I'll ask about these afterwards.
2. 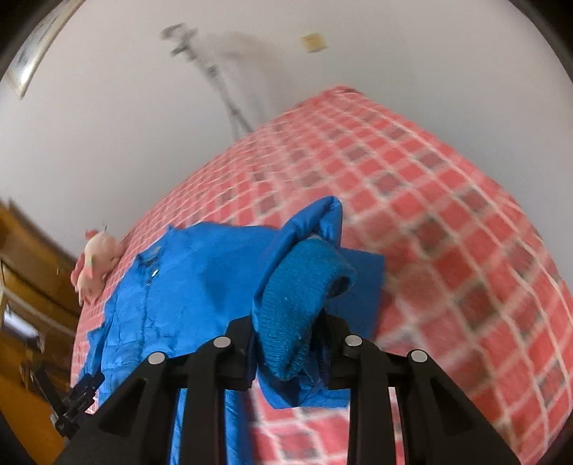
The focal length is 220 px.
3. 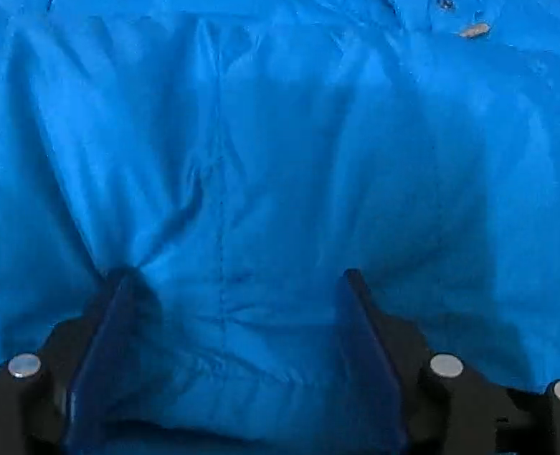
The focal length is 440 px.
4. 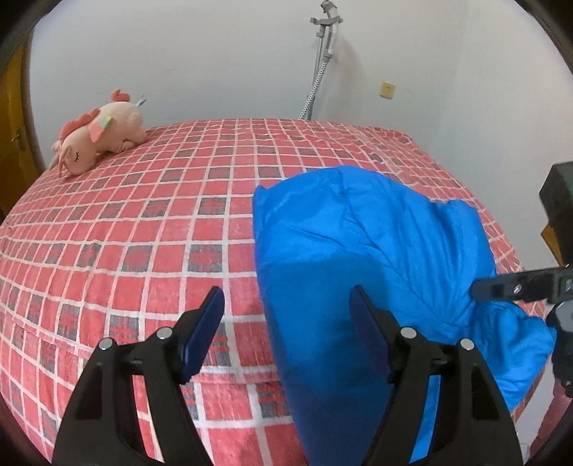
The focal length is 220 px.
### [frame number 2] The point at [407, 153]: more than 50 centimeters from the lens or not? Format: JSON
{"result": false}

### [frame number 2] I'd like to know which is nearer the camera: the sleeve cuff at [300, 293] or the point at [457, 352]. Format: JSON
{"result": "sleeve cuff at [300, 293]"}

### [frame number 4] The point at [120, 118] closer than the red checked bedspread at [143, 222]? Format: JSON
{"result": false}

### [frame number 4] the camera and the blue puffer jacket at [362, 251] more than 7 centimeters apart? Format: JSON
{"result": true}

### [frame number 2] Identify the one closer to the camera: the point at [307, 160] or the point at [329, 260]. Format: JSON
{"result": "point at [329, 260]"}

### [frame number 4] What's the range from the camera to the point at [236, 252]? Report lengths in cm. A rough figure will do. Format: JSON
{"result_cm": 26}

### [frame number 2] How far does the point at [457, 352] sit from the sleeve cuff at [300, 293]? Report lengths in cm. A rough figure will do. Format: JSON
{"result_cm": 19}

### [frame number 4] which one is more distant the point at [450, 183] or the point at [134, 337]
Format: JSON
{"result": "point at [450, 183]"}

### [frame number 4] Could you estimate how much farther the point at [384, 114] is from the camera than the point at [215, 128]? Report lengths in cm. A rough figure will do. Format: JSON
{"result_cm": 49}

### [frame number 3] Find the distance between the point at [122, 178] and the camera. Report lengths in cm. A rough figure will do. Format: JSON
{"result_cm": 11}

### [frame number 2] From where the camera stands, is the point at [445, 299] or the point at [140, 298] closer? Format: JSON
{"result": "point at [445, 299]"}

